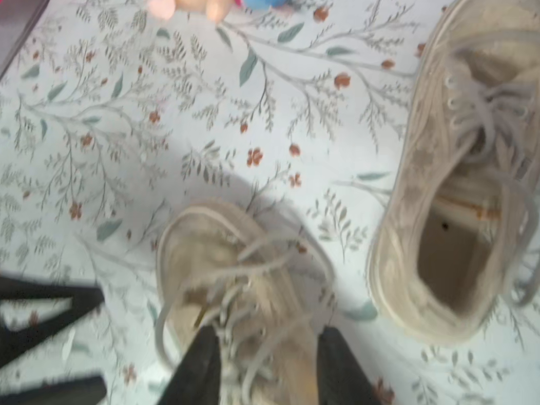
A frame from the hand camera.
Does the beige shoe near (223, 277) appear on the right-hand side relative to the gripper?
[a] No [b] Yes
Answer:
a
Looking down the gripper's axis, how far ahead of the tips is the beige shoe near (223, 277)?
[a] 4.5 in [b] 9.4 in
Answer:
a
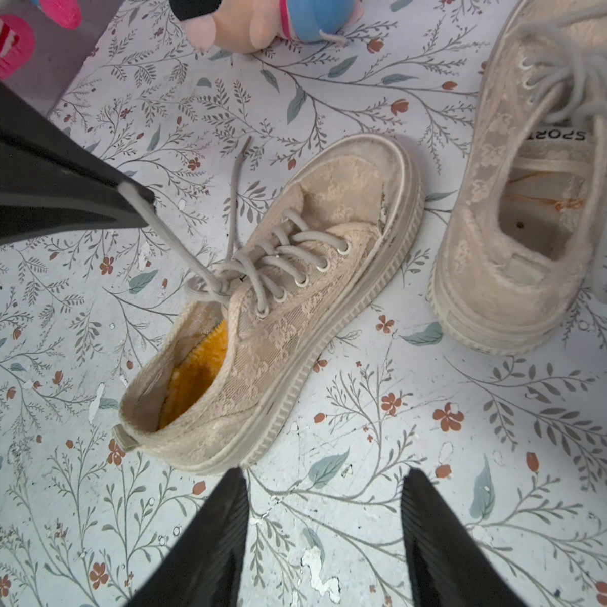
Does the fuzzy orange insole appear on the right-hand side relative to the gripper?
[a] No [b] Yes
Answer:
a
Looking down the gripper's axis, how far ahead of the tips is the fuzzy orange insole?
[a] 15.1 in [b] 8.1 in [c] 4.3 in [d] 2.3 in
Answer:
c
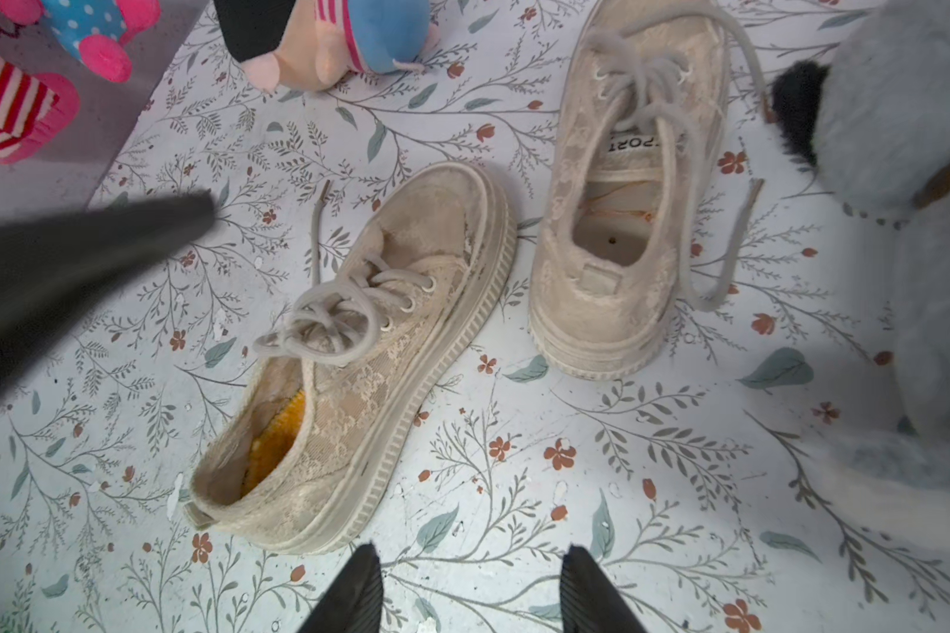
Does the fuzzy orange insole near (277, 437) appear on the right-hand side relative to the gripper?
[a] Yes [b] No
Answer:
b
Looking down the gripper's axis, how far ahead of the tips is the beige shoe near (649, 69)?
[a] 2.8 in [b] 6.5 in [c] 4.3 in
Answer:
b
